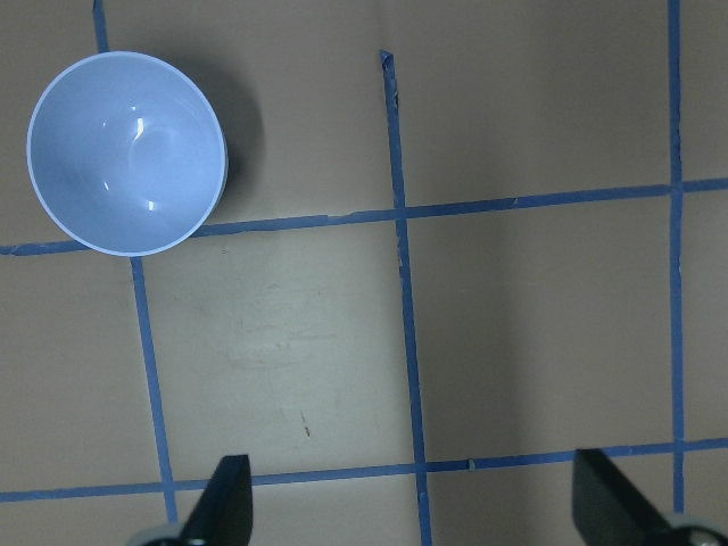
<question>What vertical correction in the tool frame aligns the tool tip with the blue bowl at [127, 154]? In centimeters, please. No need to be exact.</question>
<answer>up: 13 centimetres</answer>
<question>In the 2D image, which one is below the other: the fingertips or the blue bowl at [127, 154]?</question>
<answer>the fingertips</answer>
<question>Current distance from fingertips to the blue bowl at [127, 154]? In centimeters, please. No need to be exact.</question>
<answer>40 centimetres</answer>
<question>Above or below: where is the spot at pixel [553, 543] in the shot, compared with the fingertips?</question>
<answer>below</answer>
